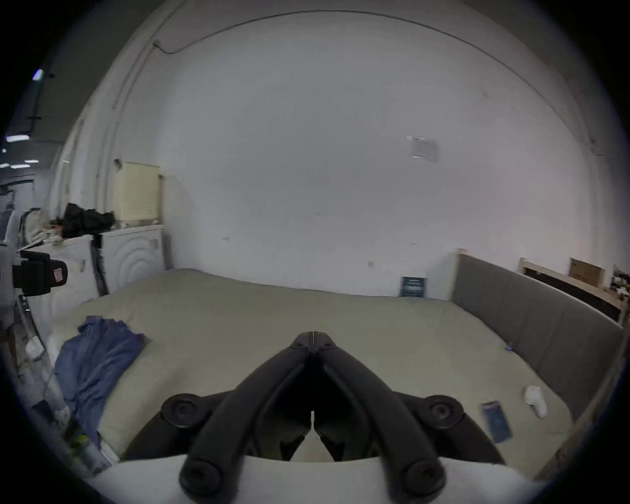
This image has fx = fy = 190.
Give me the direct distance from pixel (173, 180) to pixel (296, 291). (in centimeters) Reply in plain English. The straight-line distance between pixel (173, 180) and pixel (296, 291) is 137.7 cm.
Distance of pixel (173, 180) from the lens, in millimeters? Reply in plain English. Pixel (173, 180) appears at a camera distance of 1202 mm.
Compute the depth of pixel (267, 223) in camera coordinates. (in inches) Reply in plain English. Pixel (267, 223) is at a depth of 45.4 in.
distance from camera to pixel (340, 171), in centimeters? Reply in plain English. Relative to the camera, pixel (340, 171) sits at a depth of 104.7 cm.
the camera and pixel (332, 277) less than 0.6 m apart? no
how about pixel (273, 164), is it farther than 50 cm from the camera yes
